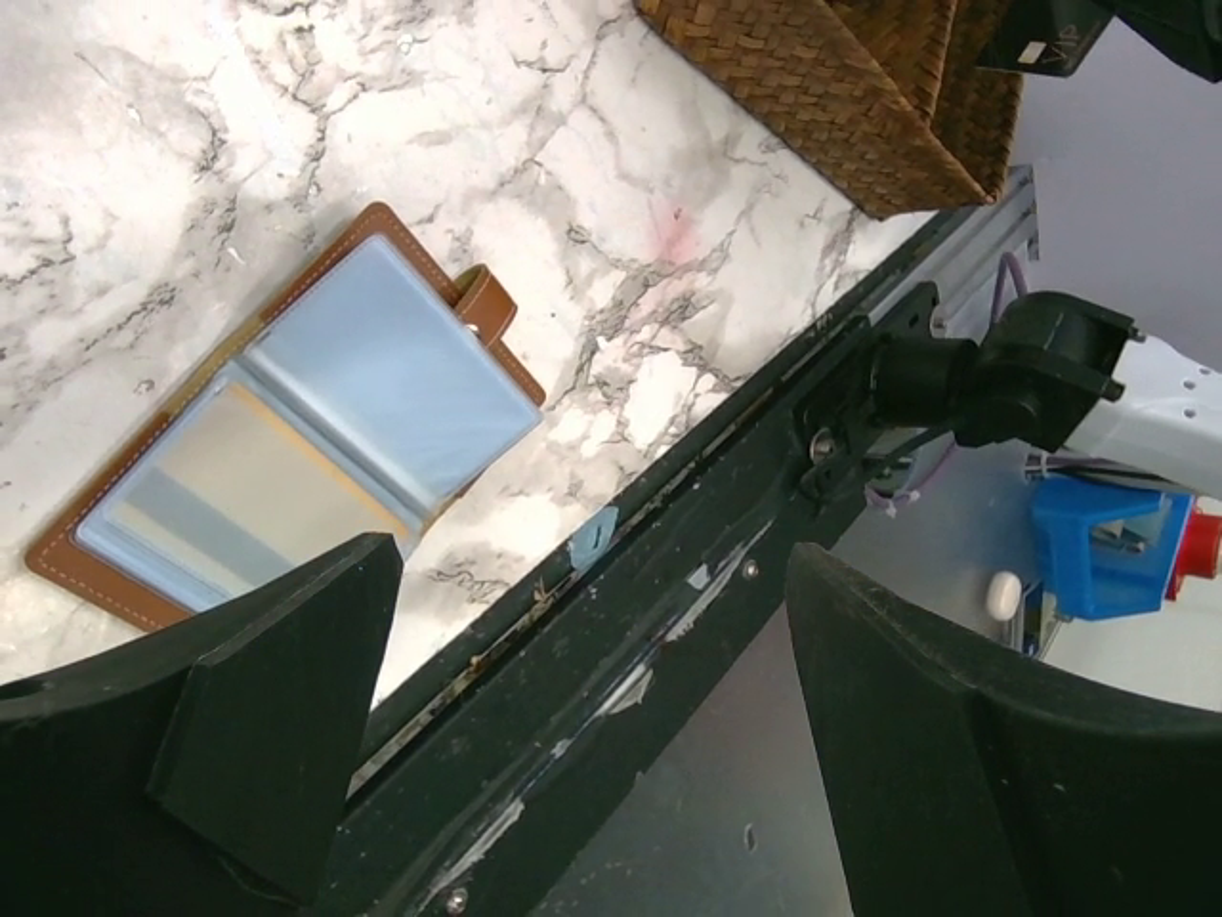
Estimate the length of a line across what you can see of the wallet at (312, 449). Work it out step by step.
Real size: about 16.7 cm
Edges: (137, 625), (489, 273)
Apparent size = sqrt((489 - 137)^2 + (625 - 273)^2) = 498 px
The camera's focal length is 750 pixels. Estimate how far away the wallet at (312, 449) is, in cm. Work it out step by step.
Depth = focal length * real size / apparent size = 750 * 16.7 / 498 = 25.2 cm
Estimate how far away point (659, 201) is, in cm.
37.2
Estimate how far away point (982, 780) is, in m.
0.069
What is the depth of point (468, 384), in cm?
27.7
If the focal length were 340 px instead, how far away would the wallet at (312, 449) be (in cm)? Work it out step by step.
Depth = focal length * real size / apparent size = 340 * 16.7 / 498 = 11.4 cm
